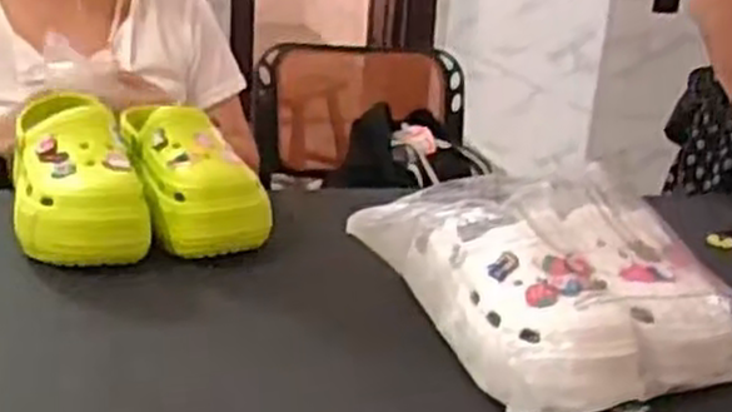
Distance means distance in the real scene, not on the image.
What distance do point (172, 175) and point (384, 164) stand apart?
1.116 m

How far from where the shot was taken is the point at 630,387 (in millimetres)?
726

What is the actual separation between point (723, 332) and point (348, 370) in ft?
0.982

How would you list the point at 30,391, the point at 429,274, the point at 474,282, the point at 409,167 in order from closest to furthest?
the point at 30,391 → the point at 474,282 → the point at 429,274 → the point at 409,167

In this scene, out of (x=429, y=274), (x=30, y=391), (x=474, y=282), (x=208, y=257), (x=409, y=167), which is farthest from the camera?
(x=409, y=167)

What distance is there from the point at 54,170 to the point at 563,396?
0.520 metres

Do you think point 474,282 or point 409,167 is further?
point 409,167

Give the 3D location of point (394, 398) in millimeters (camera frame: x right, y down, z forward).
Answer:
(21, 142, 699)

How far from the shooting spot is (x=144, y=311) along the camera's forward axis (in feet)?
2.697

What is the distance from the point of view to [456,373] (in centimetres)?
74.8

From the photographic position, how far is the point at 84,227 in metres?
0.887

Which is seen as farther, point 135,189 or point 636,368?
point 135,189

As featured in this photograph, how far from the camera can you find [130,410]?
2.129ft

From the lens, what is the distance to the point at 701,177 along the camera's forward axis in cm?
148.9

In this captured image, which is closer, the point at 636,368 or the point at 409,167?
the point at 636,368

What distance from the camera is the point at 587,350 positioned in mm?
687

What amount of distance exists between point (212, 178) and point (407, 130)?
4.059 feet

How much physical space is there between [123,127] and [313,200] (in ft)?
0.740

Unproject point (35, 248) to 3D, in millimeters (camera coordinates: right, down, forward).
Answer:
(-307, 40, 888)

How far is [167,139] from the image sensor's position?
0.967 metres

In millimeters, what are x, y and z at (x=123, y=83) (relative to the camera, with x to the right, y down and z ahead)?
(-308, -156, 1220)

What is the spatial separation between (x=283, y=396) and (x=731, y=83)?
89.8cm

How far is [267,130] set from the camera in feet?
7.227
